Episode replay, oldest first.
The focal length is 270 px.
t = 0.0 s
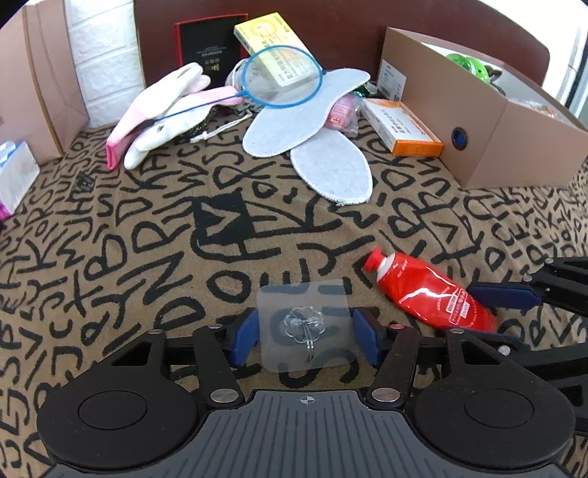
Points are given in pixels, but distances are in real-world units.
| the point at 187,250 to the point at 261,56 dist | 0.254 meters |
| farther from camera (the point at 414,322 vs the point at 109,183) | the point at 109,183 |
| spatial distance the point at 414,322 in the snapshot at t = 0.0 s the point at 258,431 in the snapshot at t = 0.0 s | 0.138 meters |
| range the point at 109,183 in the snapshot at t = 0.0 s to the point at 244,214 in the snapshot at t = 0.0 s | 0.159 meters |
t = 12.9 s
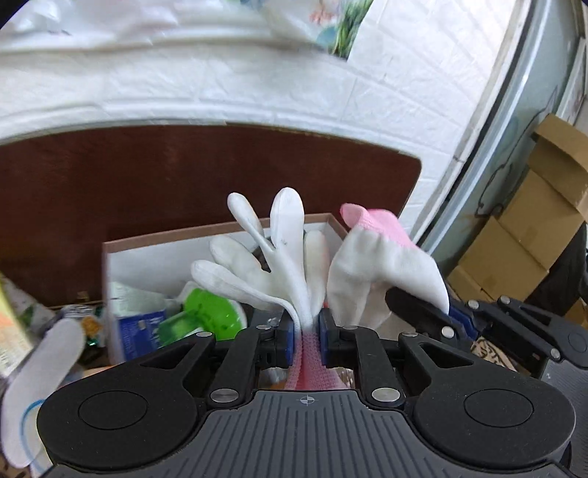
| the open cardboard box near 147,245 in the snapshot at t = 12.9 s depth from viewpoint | 0.257 meters |
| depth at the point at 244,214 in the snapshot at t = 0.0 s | 0.205 meters |
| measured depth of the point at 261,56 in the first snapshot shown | 0.272 meters |
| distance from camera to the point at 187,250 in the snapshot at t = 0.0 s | 0.184 meters |
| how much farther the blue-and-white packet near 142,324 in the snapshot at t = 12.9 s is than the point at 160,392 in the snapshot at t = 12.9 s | 0.180 meters |
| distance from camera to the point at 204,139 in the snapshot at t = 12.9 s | 0.235 meters |
